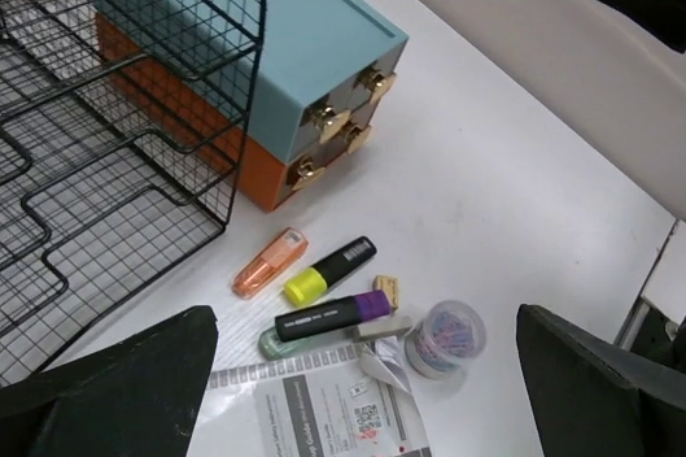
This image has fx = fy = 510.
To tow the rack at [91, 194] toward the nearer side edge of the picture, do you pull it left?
Yes
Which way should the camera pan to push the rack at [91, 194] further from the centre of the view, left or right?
Right
